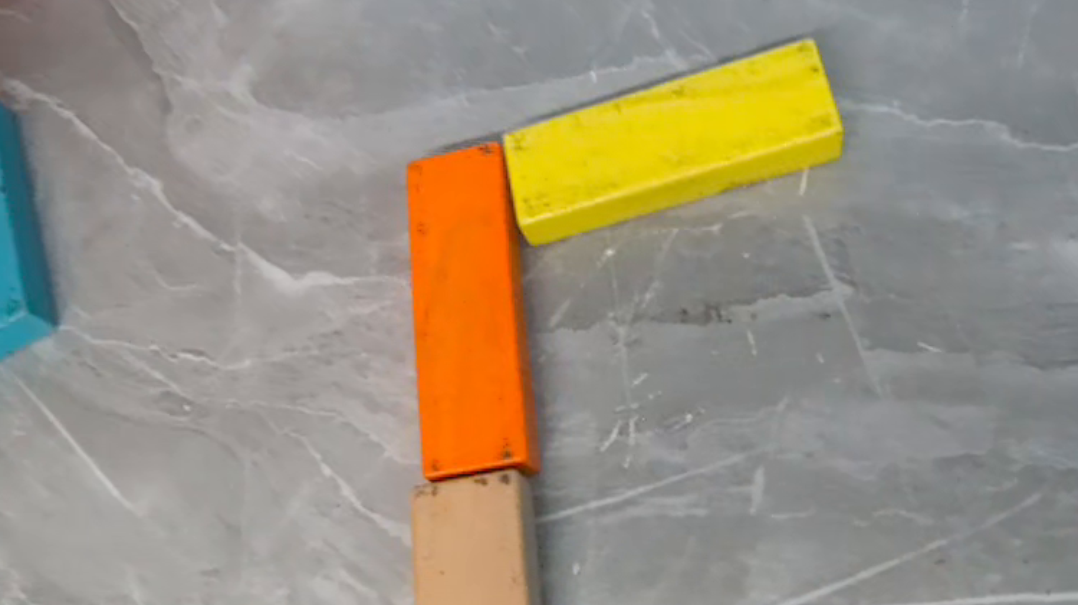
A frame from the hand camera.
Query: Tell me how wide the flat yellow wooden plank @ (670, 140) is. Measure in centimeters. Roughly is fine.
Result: It's about 3 centimeters across.
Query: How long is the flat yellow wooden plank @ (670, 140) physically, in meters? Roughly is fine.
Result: About 0.09 meters.
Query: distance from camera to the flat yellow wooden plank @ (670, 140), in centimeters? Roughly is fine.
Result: About 27 centimeters from the camera.
